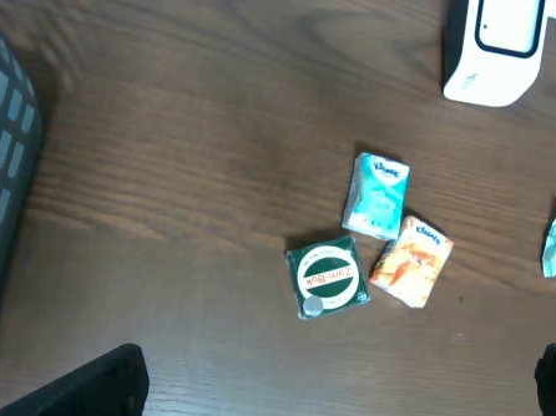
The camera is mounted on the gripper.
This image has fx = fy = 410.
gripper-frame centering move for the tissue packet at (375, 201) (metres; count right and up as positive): 0.034, -0.073
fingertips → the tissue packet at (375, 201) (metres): 0.288
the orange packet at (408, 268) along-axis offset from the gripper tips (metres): 0.247
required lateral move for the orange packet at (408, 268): right
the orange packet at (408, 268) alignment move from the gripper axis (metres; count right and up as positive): 0.064, -0.128
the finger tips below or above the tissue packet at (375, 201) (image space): below
